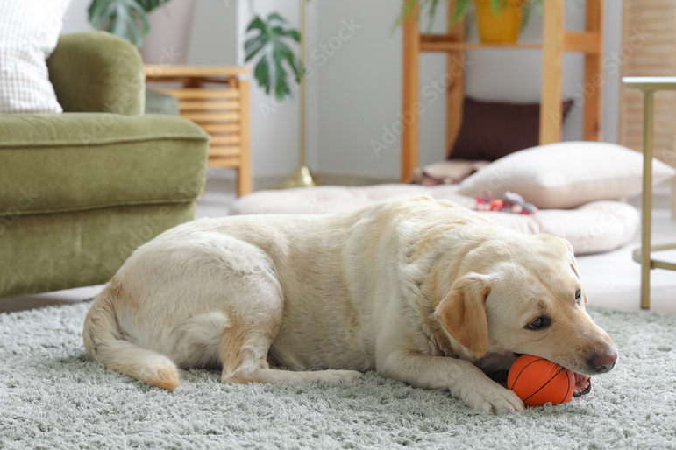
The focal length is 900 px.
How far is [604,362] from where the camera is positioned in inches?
61.3

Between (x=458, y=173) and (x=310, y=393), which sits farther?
(x=458, y=173)

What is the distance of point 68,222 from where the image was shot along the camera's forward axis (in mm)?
2583

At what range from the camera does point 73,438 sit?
5.08 feet

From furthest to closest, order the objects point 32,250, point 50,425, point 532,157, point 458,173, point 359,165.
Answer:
1. point 359,165
2. point 458,173
3. point 532,157
4. point 32,250
5. point 50,425

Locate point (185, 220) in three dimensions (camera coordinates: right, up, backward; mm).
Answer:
(-481, 15, -2842)

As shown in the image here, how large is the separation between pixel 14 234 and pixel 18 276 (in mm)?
118

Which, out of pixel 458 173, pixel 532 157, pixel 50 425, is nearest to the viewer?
pixel 50 425

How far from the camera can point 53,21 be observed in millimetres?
2934

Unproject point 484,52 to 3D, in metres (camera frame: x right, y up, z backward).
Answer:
(0.88, 1.04, -5.40)

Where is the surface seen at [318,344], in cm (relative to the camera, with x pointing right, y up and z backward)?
(-4, -26, -196)

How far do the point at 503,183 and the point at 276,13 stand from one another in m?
2.16

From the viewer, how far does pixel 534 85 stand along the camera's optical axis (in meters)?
5.23

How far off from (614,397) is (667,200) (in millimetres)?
3361

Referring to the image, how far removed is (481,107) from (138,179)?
296 cm

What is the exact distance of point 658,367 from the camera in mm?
1929

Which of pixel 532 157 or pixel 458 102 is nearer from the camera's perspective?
pixel 532 157

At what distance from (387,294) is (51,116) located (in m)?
1.26

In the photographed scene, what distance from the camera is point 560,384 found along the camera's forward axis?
165cm

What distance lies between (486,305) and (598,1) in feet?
11.7

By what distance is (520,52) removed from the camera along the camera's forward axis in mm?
5252

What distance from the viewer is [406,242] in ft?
6.06

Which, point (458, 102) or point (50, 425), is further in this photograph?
point (458, 102)
